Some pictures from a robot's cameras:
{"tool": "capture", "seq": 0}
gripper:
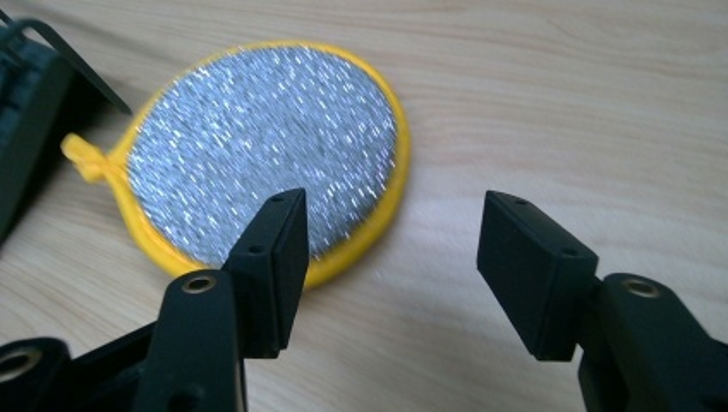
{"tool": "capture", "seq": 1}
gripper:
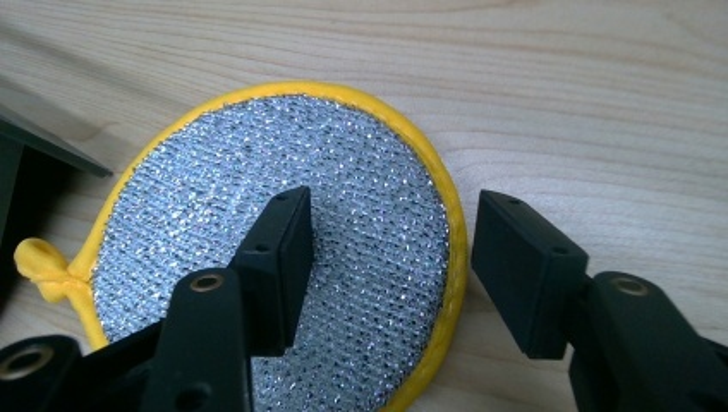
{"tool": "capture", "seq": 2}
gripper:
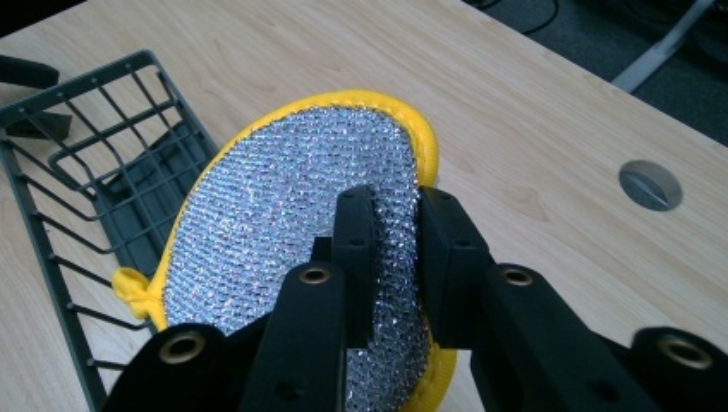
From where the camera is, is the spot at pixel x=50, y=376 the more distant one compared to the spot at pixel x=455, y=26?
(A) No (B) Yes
(A) No

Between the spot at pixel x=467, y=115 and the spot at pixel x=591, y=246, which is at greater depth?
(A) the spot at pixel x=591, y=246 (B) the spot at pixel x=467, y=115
(B) the spot at pixel x=467, y=115

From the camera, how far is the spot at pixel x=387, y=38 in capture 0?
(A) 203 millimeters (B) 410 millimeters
(A) 203 millimeters

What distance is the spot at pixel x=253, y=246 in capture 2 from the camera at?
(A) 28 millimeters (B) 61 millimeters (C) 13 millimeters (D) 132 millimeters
(D) 132 millimeters

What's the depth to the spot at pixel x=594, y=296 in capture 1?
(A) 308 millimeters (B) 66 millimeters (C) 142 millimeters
(B) 66 millimeters

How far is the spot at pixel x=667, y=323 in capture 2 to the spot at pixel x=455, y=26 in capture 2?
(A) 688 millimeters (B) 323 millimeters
(B) 323 millimeters

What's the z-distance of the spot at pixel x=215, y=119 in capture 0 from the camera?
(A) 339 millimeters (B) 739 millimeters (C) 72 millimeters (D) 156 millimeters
(D) 156 millimeters

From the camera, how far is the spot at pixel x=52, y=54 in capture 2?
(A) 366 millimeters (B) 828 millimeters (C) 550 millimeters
(A) 366 millimeters

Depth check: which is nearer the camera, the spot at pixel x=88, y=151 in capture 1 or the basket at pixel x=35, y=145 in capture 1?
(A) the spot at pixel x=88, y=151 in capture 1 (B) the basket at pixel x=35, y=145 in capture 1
(B) the basket at pixel x=35, y=145 in capture 1

